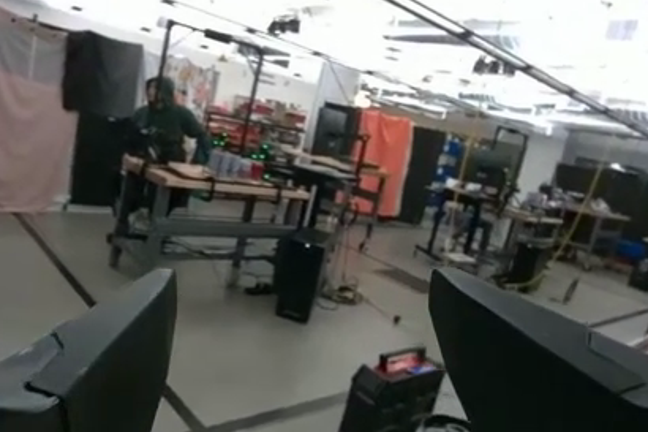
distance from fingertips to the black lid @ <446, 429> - 300 mm.
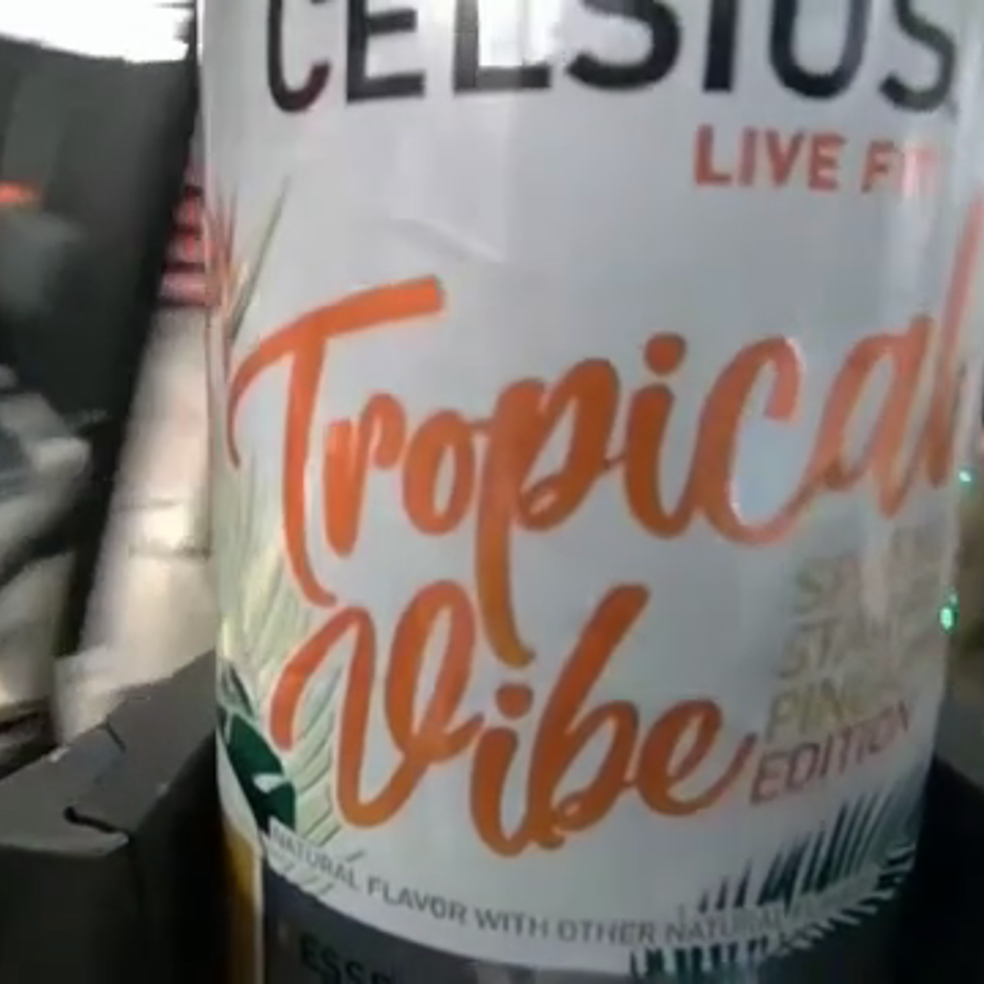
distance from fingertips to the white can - 73 mm.
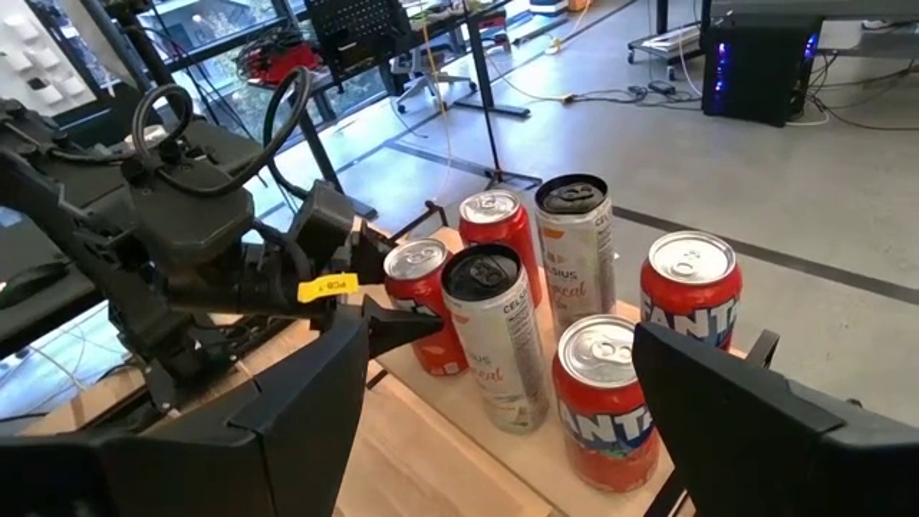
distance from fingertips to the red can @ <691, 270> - 240 mm.
